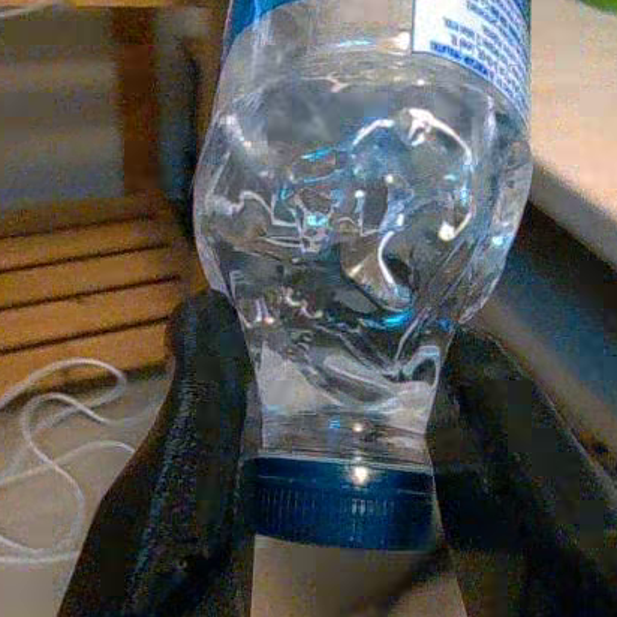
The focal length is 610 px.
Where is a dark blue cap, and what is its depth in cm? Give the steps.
Position in the image: (310, 502)
Edge pixels: (339, 545), (347, 463)
Apparent size = √((347 - 339)² + (545 - 463)²) = 82 px
Actual size ≈ 1.1 cm
Depth = focal length · actual size / apparent size = 610 · 1.1 / 82 = 8.2 cm
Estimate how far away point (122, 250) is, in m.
1.000
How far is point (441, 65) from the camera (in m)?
0.094
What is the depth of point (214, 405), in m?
0.073
